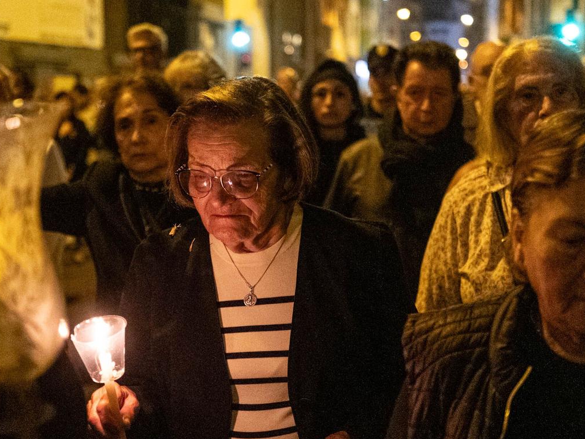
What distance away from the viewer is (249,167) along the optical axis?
251 cm

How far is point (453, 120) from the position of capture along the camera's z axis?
4745 millimetres

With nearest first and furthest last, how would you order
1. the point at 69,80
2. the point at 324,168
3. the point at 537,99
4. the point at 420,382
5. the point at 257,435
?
the point at 420,382 < the point at 257,435 < the point at 537,99 < the point at 324,168 < the point at 69,80

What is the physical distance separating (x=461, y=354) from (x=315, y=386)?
1.86 ft

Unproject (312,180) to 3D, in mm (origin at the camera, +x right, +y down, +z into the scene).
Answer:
(60, -122, 2720)

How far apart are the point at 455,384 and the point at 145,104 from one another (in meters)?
2.37

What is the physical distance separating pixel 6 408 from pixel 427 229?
348 centimetres

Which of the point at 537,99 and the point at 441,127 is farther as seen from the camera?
the point at 441,127

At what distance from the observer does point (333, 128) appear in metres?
6.04

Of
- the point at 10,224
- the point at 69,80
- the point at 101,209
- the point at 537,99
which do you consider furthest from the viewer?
the point at 69,80

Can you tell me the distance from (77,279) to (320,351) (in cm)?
656

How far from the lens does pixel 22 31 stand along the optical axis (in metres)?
14.4

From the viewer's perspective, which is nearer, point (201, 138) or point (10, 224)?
point (10, 224)

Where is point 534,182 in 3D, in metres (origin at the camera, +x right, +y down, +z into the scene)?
(0.52, -0.08, 1.91)

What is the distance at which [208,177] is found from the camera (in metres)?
2.53

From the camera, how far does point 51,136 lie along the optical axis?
4.27 ft

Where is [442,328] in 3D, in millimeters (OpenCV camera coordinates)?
(357, 259, 2109)

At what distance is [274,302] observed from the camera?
8.40 feet

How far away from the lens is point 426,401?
204 cm

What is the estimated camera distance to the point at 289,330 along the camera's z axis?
2533 mm

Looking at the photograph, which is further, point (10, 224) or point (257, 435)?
point (257, 435)

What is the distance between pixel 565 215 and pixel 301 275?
3.02 ft

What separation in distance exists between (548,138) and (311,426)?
3.46 feet
